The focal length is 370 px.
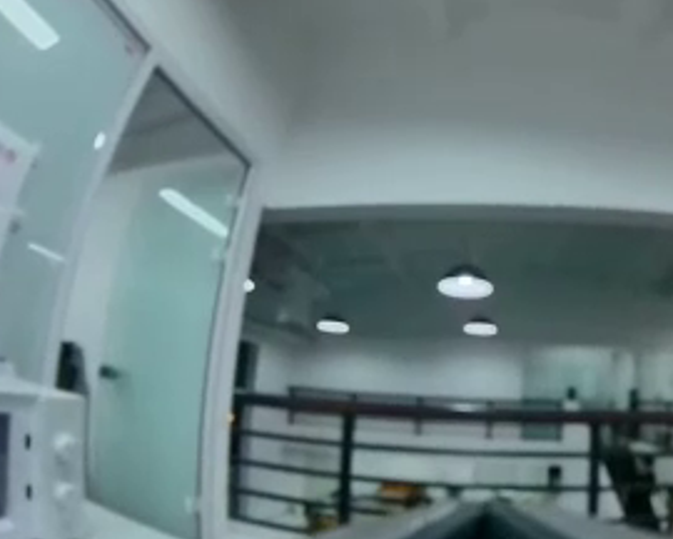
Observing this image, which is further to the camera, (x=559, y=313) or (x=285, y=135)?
(x=559, y=313)

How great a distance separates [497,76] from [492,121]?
39.4 centimetres

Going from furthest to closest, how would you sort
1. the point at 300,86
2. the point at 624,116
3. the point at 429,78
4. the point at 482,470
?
1. the point at 482,470
2. the point at 300,86
3. the point at 429,78
4. the point at 624,116

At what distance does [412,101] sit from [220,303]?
5.531 ft

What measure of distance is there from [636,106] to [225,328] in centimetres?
280.7

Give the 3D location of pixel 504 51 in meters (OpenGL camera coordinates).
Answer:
(1.028, 1.545, -2.260)

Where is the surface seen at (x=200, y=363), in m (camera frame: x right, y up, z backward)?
(-0.746, -0.480, -2.081)

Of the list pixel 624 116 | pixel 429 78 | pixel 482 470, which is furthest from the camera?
pixel 482 470

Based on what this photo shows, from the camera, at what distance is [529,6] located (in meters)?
2.15

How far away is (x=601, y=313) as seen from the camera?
5334mm

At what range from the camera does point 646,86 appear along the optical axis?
70.74 inches

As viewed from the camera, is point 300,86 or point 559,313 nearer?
point 300,86

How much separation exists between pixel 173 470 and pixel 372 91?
2589 millimetres

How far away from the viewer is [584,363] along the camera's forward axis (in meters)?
5.27

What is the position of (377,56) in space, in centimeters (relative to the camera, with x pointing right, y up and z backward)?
(21.2, 154.7, -263.8)

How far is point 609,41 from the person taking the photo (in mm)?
1999

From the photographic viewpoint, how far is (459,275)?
3556 millimetres

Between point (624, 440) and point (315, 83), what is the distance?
6051 mm

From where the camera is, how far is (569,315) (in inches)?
218.61

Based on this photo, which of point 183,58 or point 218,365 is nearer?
point 183,58

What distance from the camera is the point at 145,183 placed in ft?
6.58

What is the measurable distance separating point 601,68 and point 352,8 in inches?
69.17

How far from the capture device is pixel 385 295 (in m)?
6.95
